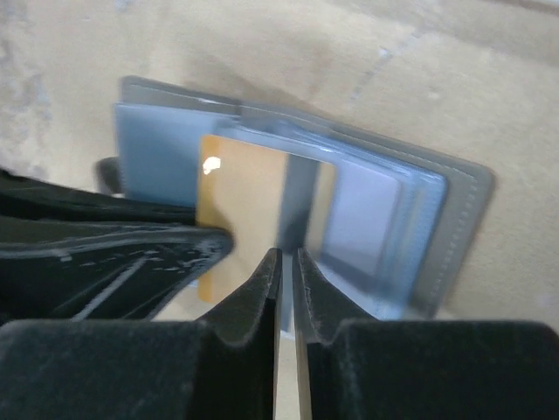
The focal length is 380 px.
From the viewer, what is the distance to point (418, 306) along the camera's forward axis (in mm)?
140

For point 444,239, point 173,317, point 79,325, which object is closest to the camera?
point 79,325

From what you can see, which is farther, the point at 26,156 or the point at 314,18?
the point at 26,156

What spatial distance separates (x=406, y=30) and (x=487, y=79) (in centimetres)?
3.0

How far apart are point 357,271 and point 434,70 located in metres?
0.07

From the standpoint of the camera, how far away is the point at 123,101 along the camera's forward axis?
0.728 ft

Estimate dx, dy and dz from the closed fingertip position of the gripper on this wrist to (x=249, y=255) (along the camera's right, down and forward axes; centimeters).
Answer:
(-1.6, 0.2, 1.4)

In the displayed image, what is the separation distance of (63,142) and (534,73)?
11.65 inches

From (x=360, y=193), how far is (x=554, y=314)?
7.3cm

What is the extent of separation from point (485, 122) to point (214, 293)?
0.432 ft

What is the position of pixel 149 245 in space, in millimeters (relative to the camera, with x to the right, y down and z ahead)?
(-49, 13, 143)

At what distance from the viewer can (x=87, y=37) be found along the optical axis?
0.23 metres

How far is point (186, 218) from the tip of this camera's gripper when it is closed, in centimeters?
4.6

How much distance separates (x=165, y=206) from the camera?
160mm

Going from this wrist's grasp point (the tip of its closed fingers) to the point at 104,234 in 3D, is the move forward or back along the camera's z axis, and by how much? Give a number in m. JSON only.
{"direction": "back", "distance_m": 0.018}

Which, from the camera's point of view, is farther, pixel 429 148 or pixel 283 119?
pixel 283 119

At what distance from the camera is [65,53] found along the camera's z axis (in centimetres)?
24.7

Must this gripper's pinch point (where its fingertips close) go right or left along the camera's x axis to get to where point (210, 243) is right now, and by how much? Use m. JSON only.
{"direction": "left", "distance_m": 0.031}

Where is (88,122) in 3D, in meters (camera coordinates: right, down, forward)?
(-0.126, -0.058, 0.255)

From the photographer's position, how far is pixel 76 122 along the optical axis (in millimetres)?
265

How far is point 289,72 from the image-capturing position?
0.492ft

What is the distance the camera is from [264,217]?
0.503 feet

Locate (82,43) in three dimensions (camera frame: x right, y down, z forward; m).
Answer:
(-0.118, -0.100, 0.231)

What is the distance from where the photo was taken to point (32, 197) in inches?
5.25

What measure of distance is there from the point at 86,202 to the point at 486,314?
151mm

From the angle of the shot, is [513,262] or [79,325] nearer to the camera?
[79,325]

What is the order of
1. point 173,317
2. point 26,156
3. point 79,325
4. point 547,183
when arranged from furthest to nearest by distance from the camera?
point 26,156, point 173,317, point 547,183, point 79,325
